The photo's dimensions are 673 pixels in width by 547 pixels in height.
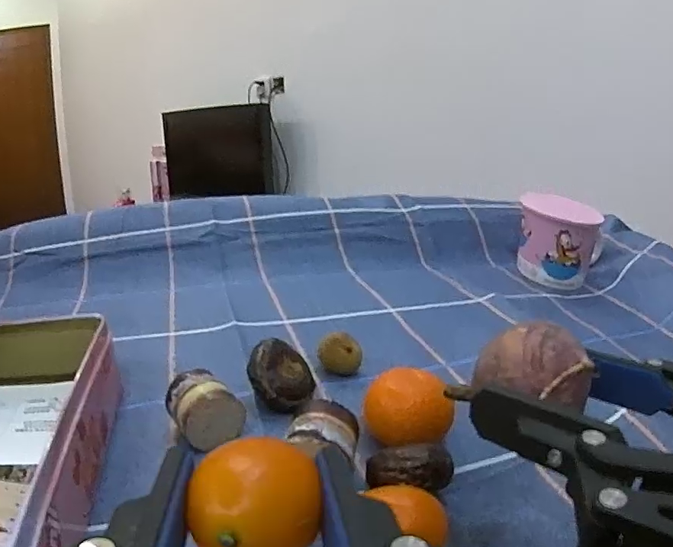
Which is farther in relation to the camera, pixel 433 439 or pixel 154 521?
pixel 433 439

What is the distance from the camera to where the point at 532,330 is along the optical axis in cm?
15.4

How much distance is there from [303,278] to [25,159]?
4.298 m

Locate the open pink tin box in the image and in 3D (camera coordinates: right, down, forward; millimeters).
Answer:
[86, 432], at (-113, 71, 181)

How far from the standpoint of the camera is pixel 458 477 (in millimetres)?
205

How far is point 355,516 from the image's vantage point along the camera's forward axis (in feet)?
0.279

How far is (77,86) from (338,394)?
409.9 centimetres

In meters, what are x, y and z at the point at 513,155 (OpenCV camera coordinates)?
(0.489, -0.330, 1.184)

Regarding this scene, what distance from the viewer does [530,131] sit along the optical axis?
1.130m

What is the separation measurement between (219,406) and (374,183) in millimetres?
1410

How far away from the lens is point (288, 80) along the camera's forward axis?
1.709 m

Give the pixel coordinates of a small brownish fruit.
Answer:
(338, 352)

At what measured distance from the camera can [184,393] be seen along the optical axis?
21.5cm

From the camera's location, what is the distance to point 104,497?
0.577 ft

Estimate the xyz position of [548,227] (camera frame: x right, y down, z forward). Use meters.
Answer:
(0.226, -0.054, 0.460)

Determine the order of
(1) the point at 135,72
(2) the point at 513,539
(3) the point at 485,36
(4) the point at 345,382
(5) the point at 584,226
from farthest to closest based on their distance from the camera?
(1) the point at 135,72, (3) the point at 485,36, (5) the point at 584,226, (4) the point at 345,382, (2) the point at 513,539

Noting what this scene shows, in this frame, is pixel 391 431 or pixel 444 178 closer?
pixel 391 431

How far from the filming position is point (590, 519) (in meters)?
0.084

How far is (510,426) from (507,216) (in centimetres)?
47.7

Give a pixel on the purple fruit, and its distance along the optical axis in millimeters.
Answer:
[530,356], 146 millimeters
